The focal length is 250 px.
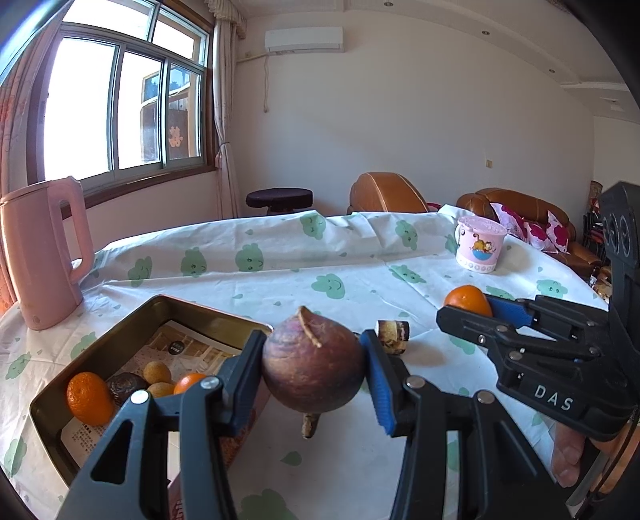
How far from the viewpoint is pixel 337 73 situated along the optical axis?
1.840 meters

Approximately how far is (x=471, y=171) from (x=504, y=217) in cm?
73.4

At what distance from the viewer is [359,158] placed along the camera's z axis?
7.368 feet

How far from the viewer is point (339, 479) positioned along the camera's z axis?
0.377 ft

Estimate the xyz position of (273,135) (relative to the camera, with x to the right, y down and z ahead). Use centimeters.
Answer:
(-40.1, -141.7, 219.1)

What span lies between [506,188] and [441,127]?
1.116m

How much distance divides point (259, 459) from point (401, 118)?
2691mm

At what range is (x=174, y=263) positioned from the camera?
0.349 metres

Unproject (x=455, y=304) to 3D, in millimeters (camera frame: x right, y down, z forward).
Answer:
(92, 20, 139)

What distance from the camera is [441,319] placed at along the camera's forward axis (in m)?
0.141

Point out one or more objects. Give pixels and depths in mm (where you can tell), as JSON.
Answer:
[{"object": "short brown cylinder", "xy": [394, 332], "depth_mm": 207}, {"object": "round purple-brown fruit", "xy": [314, 367], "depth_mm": 87}, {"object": "gold metal tin", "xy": [132, 320], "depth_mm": 192}, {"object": "tangerine", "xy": [89, 398]}, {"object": "dark fruit", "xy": [126, 386], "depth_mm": 139}, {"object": "pink kettle", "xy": [43, 256]}]

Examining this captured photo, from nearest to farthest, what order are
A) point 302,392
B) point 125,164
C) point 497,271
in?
1. point 302,392
2. point 497,271
3. point 125,164

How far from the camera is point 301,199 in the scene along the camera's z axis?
2.001 metres

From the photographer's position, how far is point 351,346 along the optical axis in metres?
0.096

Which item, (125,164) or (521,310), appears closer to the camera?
(521,310)

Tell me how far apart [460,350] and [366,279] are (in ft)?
0.569

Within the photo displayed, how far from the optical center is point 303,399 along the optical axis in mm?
86

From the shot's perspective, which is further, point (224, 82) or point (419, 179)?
point (419, 179)
